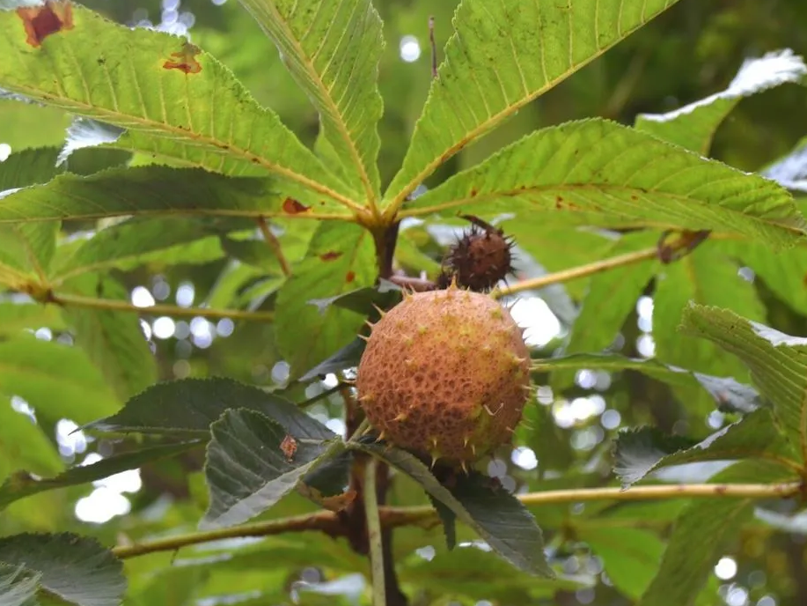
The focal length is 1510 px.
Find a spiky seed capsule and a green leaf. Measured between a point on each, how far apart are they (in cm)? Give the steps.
Spiky seed capsule: at (446, 375), depth ≈ 41.9 cm
Green leaf: at (619, 186), depth ≈ 44.1 cm
Difference across the image ≈ 7.3 cm
Depth difference = 44.1 - 41.9 = 2.2 cm
Total distance = sqrt(difference across the image^2 + depth difference^2) = sqrt(7.3^2 + 2.2^2) = 7.6 cm
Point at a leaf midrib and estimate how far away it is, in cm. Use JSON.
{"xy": [590, 186], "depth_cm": 44.4}
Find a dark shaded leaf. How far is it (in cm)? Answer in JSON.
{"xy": [201, 410], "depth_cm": 43.4}
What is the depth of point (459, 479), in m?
0.435
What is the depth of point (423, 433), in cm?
42.1
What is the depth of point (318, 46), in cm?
41.0
